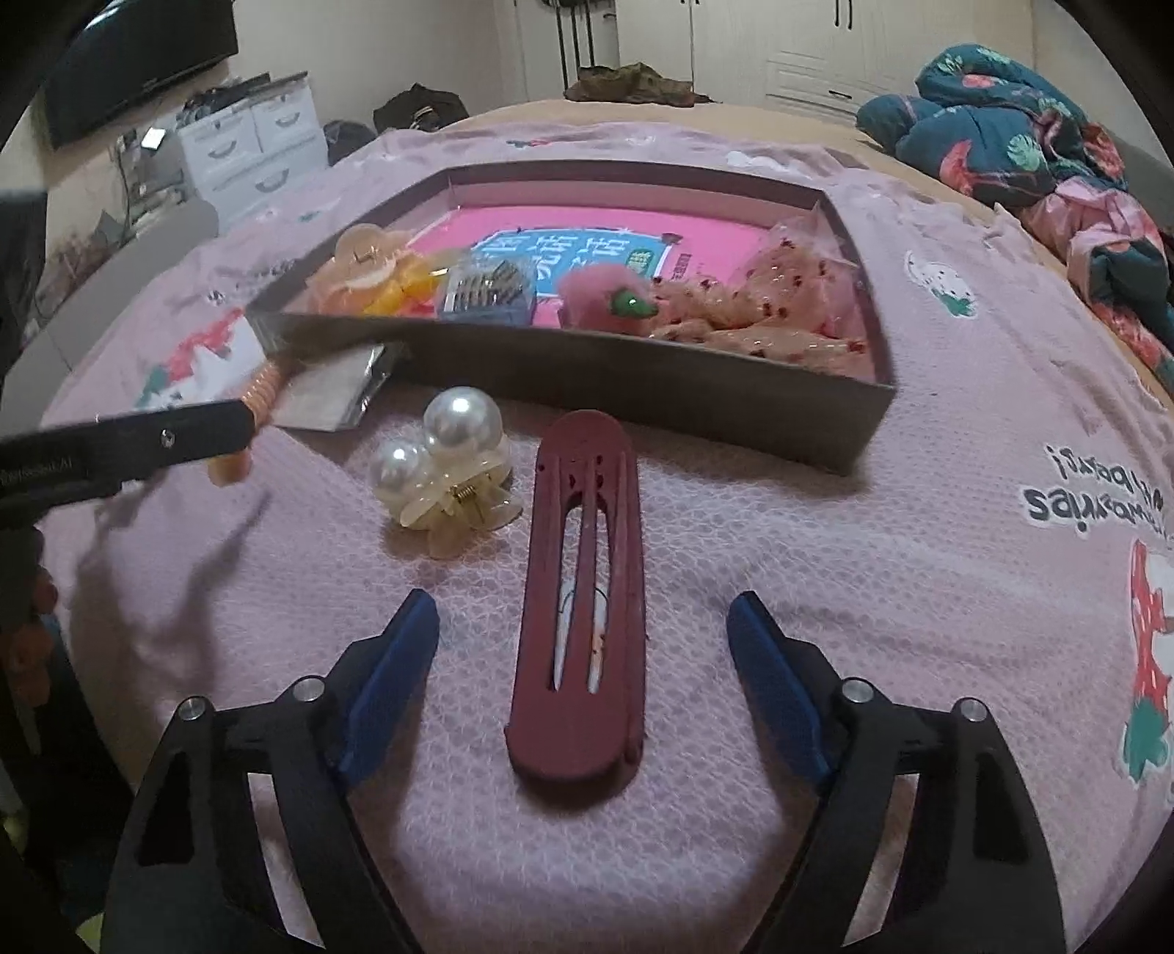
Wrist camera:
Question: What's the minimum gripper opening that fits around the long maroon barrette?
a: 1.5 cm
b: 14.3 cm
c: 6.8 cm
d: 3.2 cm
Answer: d

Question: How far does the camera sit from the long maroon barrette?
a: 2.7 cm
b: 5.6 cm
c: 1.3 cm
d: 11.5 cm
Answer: d

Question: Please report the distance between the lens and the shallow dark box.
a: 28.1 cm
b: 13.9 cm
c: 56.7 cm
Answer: b

